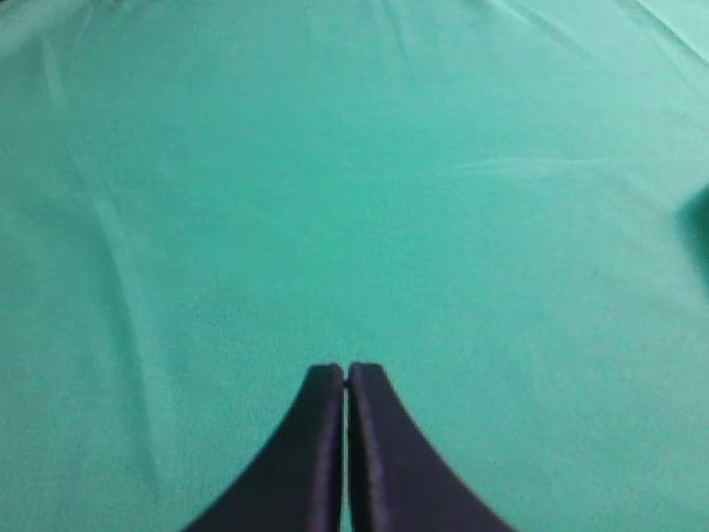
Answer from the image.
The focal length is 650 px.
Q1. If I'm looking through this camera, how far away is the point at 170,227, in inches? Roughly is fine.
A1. Depth: 14in.

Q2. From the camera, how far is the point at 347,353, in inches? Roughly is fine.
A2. Roughly 12in from the viewpoint.

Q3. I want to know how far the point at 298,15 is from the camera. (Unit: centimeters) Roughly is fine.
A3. Depth: 55cm.

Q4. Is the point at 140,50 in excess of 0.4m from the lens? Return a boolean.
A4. true

